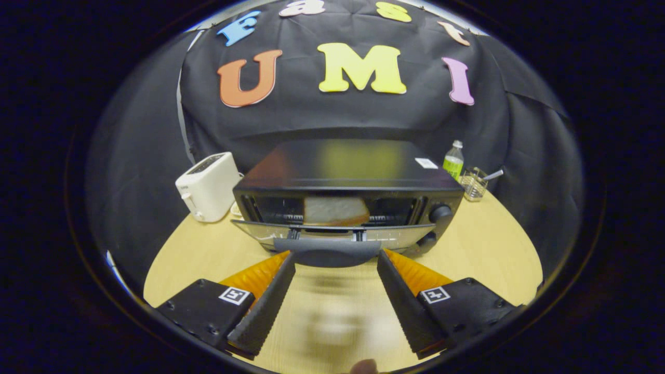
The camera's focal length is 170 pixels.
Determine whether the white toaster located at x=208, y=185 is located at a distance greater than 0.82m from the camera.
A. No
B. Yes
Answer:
A
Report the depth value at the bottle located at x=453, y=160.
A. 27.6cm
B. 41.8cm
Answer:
B
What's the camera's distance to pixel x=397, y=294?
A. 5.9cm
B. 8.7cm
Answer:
B
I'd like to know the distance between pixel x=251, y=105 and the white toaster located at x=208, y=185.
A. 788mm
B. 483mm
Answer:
B
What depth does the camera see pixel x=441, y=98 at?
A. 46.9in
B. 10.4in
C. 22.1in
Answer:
C
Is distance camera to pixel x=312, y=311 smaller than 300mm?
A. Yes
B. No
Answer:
A
